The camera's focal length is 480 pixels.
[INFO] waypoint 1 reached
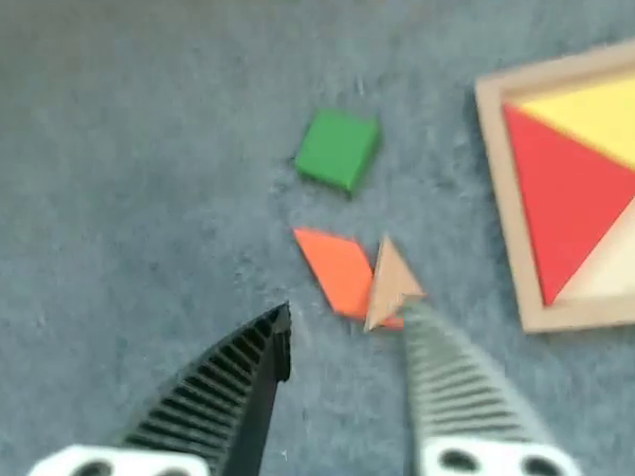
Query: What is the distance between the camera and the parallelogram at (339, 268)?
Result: 0.233m
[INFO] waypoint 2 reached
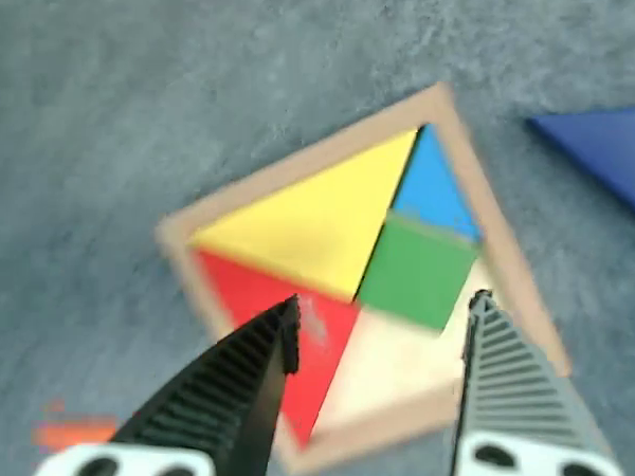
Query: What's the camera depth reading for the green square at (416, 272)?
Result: 0.177m
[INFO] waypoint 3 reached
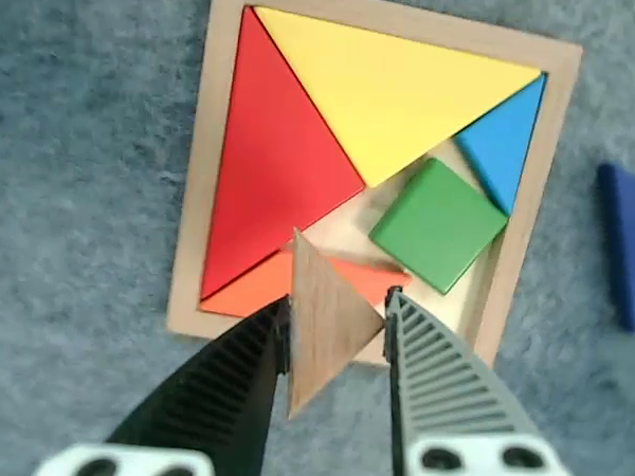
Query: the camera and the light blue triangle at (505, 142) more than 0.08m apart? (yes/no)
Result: Yes
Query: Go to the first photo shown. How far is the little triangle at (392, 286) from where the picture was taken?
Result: 0.216m
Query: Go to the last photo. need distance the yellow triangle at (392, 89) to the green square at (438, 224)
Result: 0.048m
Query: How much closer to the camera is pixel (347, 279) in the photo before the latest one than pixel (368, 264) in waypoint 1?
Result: 0.051m
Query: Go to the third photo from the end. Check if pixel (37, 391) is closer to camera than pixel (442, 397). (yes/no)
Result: No
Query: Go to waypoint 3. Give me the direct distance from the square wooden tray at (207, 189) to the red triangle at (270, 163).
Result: 0.023m
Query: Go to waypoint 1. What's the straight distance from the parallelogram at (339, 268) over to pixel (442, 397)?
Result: 0.147m
